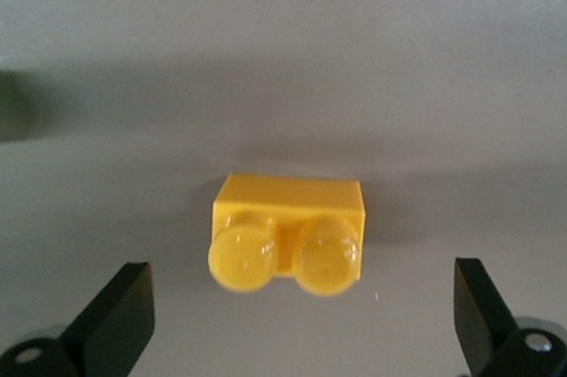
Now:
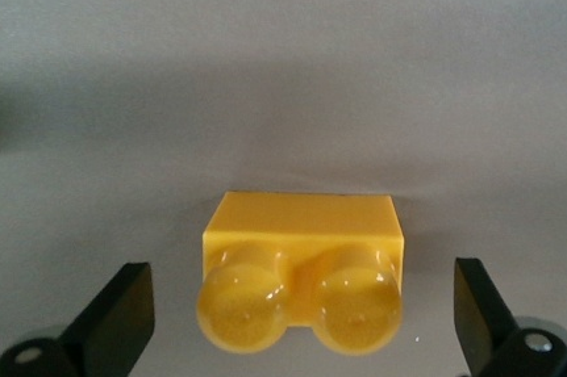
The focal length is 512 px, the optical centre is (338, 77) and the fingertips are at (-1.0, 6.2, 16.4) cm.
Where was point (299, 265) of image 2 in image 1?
[285, 228]
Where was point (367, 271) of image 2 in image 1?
[336, 234]
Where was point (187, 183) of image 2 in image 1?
[199, 165]
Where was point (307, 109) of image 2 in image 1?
[297, 110]
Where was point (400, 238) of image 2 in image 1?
[362, 212]
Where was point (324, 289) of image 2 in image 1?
[303, 246]
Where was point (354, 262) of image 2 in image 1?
[326, 227]
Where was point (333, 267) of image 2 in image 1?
[311, 230]
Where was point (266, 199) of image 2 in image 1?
[261, 180]
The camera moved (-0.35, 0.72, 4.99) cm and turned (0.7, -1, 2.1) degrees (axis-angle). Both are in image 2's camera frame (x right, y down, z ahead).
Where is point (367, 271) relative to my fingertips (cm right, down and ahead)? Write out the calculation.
Same point in image 1: (336, 234)
Lens distortion: small
With the camera's turn undone = (336, 234) rotated by (-0.7, 1, -2.1) degrees = (351, 241)
Disparity in y = 241 - 271 = -30 px
Pixels from centre = 241 - 77 = 164 px
Depth = (focal length × move down - pixels from centre × move ahead) / disparity = (512 × 0.72 - 164 × 4.99) / (-30) = (368.64 - 818.36) / (-30) = -449.72 / (-30) = 15.0 cm
Right of the camera = (x - centre x) × depth / focal length = (367 - 338) × 15.0 / 512 = 0.8 cm
Down from the camera = (y - centre y) × depth / focal length = (271 - 77) × 15.0 / 512 = 5.7 cm
From the fingertips = (right, down, depth) - fingertips = (0.8, 5.7, 15.0) - (-1.0, 6.2, 16.4) = (1.8, -0.5, -1.4) cm
Is that point where the fingertips would close? yes
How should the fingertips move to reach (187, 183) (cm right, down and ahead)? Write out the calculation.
Same point in image 1: (199, 165)
Lens distortion: small
With the camera's turn undone = (199, 165) rotated by (-0.7, 1, -2.1) degrees = (212, 176)
Disparity in x = 212 - 187 = 25 px
Pixels from centre = 212 - 338 = -126 px
Depth = (focal length × move right - pixels from centre × move ahead) / disparity = (512 × (-0.35) - (-126) × 4.99) / 25 = (-179.2 - (-628.74)) / 25 = 449.54 / 25 = 18.0 cm
Right of the camera = (x - centre x) × depth / focal length = (187 - 338) × 18.0 / 512 = -5.3 cm
Down from the camera = (y - centre y) × depth / focal length = (183 - 77) × 18.0 / 512 = 3.7 cm
From the fingertips = (right, down, depth) - fingertips = (-5.3, 3.7, 18.0) - (-1.0, 6.2, 16.4) = (-4.3, -2.5, 1.6) cm
Is that point where the fingertips would close? no
